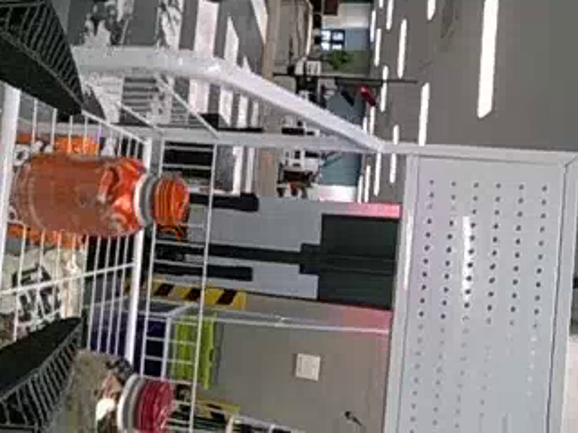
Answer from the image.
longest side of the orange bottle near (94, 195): 13.5cm
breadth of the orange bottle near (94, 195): 5.9cm
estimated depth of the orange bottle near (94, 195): 28.9cm
